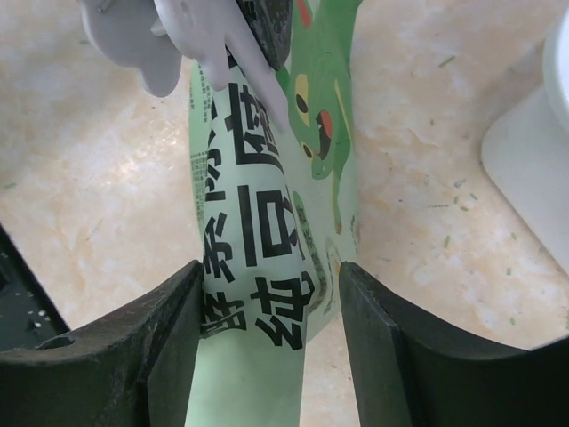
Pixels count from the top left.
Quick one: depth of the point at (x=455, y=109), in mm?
297 millimeters from the camera.
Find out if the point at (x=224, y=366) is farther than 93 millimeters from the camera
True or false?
True.
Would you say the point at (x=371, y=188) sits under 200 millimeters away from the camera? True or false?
False.
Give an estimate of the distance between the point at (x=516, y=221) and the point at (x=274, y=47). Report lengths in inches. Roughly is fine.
It comes to 10 inches.
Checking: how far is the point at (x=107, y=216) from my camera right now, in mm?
Looks like 302 millimeters.
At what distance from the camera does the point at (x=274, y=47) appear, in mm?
Around 137 millimeters.
